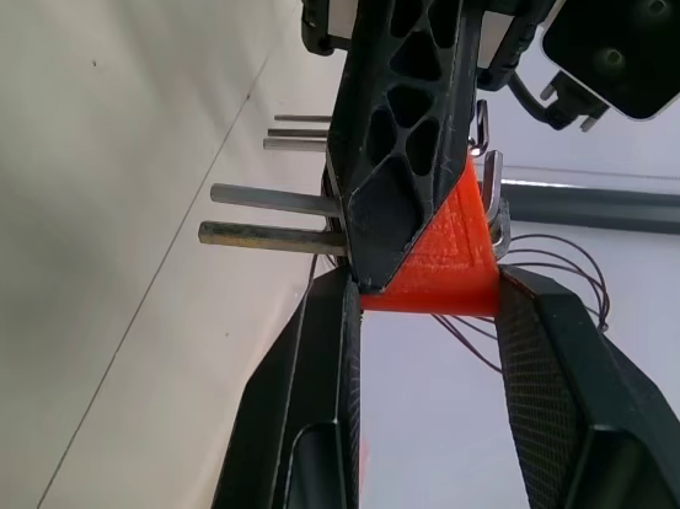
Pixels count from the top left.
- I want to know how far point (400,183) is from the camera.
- Approximately 9.3 centimeters
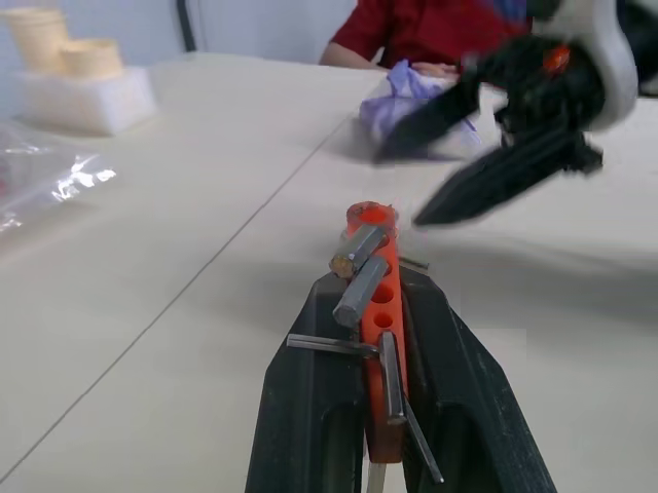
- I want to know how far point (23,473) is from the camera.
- Approximately 16.8 centimeters
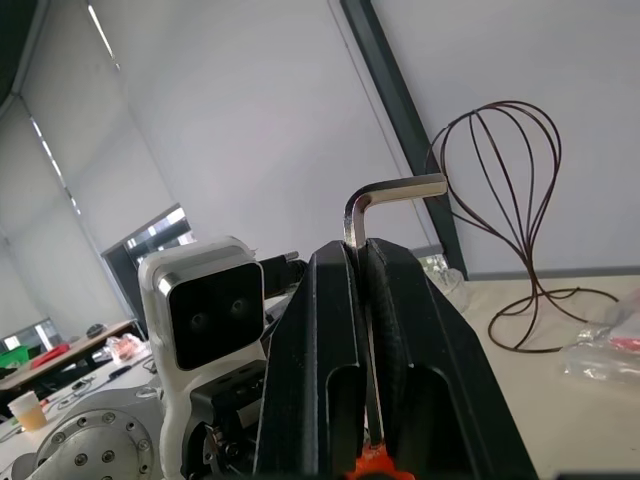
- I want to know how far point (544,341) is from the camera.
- Approximately 45.8 centimeters
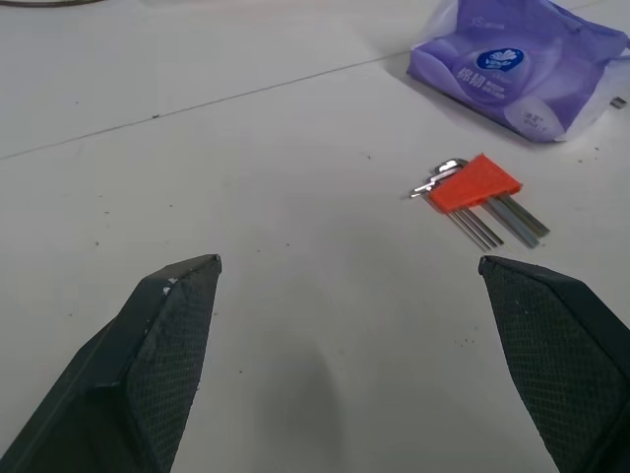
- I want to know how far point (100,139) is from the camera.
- Approximately 22.1 centimeters
